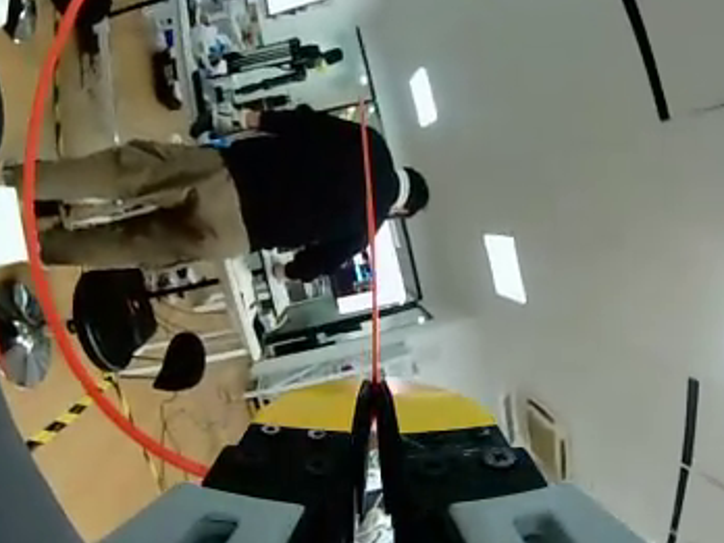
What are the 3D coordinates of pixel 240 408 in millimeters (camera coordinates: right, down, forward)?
(-1141, 1335, 3935)

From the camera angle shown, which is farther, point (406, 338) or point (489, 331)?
point (406, 338)

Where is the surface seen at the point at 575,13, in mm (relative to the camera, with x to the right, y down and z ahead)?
(1128, -1302, 1799)

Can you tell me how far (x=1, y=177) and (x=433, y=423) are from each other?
1775 mm

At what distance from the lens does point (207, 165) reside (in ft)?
4.085

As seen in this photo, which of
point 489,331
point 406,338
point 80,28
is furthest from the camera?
point 406,338

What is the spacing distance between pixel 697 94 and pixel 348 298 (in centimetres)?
187.1

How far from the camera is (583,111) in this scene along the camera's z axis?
6.764 feet

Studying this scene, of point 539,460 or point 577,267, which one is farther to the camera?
point 539,460

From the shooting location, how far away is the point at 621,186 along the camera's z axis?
1955mm

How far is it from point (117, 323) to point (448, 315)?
14.477 feet

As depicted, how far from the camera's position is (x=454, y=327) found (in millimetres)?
4894

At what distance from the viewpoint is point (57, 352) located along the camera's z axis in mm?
1421

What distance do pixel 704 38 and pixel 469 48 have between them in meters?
2.301

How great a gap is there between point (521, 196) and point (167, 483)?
9.855 feet

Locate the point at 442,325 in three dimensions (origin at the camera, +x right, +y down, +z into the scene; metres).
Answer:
(0.891, 0.624, 4.880)

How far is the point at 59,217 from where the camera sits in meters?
1.596

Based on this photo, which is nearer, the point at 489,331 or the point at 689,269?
the point at 689,269

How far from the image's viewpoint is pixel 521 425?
4.073 metres

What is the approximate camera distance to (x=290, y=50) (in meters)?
3.492

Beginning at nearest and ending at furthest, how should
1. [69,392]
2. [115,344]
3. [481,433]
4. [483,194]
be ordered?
[481,433], [115,344], [69,392], [483,194]

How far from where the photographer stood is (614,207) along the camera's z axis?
2.048 meters

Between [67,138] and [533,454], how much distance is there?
4.536m
